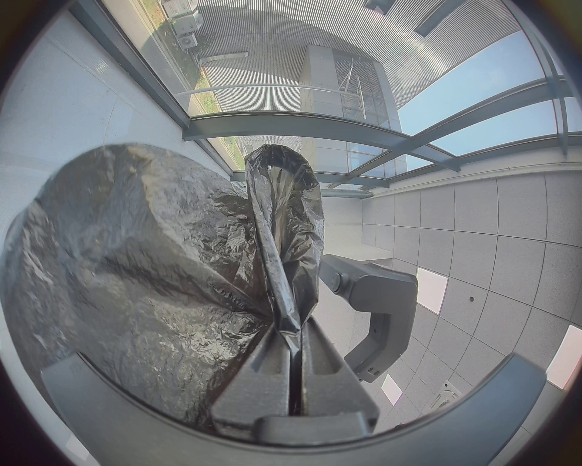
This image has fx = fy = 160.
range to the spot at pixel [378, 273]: 0.13 m
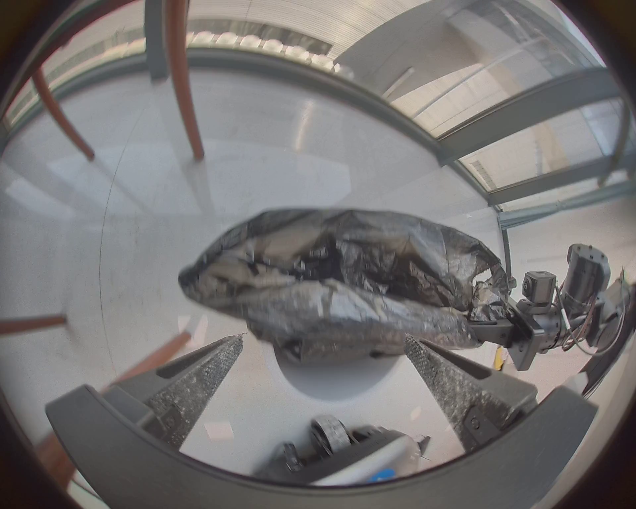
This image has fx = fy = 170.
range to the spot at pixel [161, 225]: 0.29 m
